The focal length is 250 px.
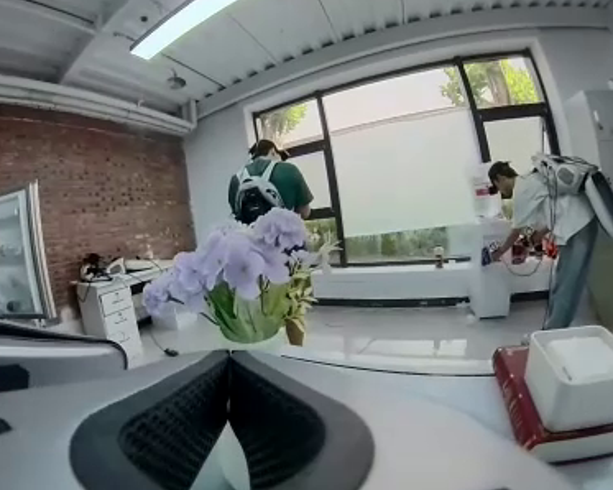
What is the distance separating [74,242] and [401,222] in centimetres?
346.4

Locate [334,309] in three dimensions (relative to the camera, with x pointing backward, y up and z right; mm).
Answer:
(-2819, -722, 325)

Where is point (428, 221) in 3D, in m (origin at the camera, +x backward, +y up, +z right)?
(-2.730, 0.246, 1.334)

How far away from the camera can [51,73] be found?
1269 mm

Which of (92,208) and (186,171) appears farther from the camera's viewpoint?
(186,171)

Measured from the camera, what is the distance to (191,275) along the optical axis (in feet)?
0.65

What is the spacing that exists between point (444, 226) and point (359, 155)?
1208 millimetres

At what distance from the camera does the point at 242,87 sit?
270.9 centimetres

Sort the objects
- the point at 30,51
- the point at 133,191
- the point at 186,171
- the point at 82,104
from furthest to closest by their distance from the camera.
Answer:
the point at 186,171, the point at 133,191, the point at 82,104, the point at 30,51

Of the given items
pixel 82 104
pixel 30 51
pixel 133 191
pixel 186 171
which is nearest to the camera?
pixel 30 51

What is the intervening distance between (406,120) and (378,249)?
4.770 ft

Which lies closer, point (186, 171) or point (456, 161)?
point (456, 161)

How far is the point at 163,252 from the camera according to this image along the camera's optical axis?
2.82 meters

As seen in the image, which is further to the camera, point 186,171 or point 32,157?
point 186,171

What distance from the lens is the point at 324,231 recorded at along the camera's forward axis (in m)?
3.05

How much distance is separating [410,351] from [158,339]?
2.27m

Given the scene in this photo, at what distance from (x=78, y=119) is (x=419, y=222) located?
387.9 cm

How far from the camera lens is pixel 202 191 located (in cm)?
323.5

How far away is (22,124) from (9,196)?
1.28 m

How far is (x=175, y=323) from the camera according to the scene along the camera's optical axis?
2340mm

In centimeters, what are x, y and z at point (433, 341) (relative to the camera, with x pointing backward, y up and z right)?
(-196.3, -76.1, 104.4)

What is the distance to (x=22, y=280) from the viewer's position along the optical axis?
810 mm

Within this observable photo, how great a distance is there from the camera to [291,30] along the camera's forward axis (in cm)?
198.7
